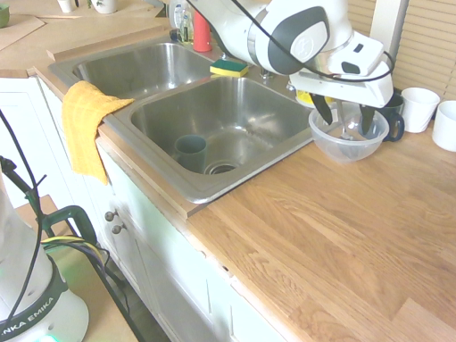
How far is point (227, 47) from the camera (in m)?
0.569
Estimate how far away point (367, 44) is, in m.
0.557
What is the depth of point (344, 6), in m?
0.517
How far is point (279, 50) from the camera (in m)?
0.476
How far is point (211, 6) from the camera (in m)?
0.517
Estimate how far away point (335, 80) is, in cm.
62.2
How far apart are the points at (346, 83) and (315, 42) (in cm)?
14.2
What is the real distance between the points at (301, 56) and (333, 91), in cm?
17.2
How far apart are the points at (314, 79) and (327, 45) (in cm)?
11.3
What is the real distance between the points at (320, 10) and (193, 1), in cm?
18.2
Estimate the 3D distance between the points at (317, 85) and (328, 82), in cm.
3.1
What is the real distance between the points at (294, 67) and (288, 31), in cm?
5.3
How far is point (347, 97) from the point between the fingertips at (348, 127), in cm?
11.1
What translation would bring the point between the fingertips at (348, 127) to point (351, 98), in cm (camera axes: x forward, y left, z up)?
-10.0, 2.4, 4.6
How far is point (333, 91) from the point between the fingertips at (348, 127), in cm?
11.5
